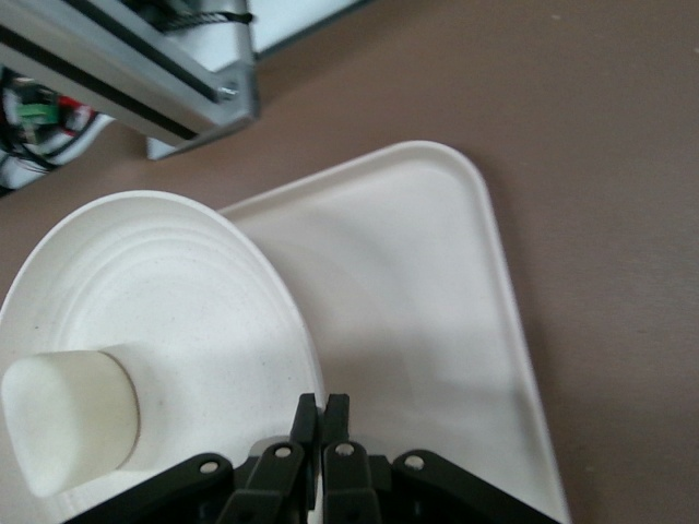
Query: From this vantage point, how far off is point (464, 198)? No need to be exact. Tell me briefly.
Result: About 189 mm.
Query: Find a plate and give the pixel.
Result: (165, 274)
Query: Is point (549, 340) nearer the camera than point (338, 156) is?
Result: Yep.
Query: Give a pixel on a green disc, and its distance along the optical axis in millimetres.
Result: I don't see any green disc in this image.
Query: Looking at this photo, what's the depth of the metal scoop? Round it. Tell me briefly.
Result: I can't find the metal scoop in this picture.
